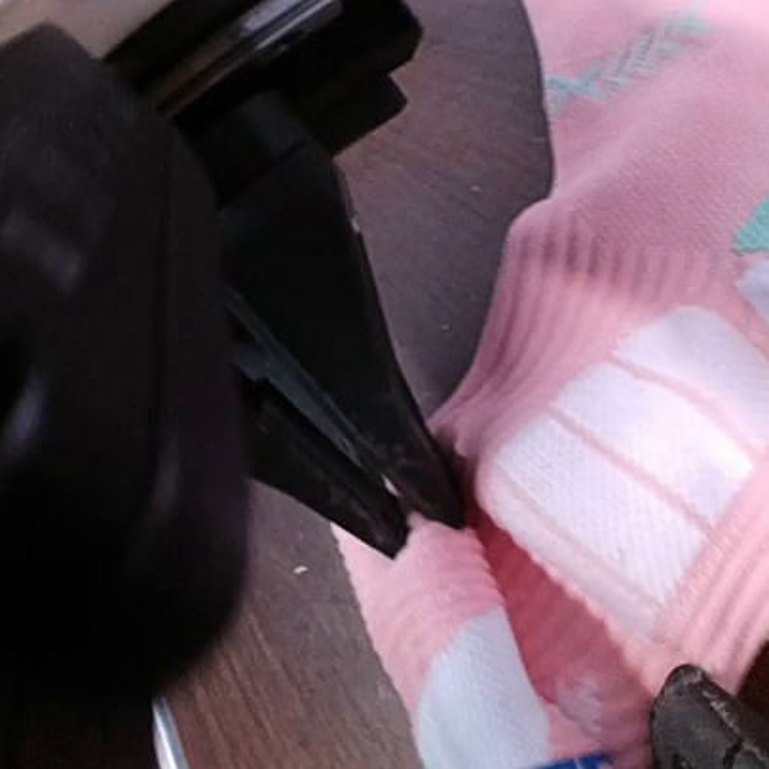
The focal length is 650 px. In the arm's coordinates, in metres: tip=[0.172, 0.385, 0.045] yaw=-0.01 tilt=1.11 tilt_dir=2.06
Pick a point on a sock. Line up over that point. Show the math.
Sock: at (726, 344)
Going straight down, the gripper lands at: (420, 715)
Error right in the picture ≈ 0.056 m
Error up in the picture ≈ 0.059 m
Picture right, in the arm's axes = (cos(yaw), sin(yaw)) = (cos(-0.01), sin(-0.01)) = (1.000, -0.010)
Picture up, in the arm's axes = (-sin(yaw), cos(yaw)) = (0.010, 1.000)
Move = error right × picture right + error up × picture up = 0.056 × (1.000, -0.010) + 0.059 × (0.010, 1.000) = (0.057, 0.058) m
Target = tip + move = (0.172, 0.385) + (0.057, 0.058) = (0.229, 0.443) m
Length of the move = √(0.057² + 0.058²) = 0.081 m
Lined up before the move (within 0.02 m)? 0.081 ≥ 0.02, so no
